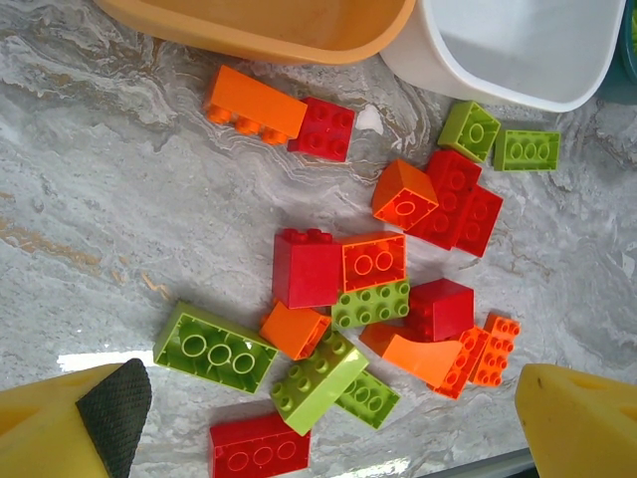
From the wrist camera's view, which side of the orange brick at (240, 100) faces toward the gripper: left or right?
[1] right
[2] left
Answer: [1] right
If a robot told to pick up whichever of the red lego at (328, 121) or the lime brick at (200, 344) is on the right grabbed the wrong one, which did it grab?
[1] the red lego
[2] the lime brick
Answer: [2] the lime brick
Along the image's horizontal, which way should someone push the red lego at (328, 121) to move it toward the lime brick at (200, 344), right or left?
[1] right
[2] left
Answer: [2] left
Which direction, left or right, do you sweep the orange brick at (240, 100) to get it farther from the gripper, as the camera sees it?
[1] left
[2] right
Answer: [1] left
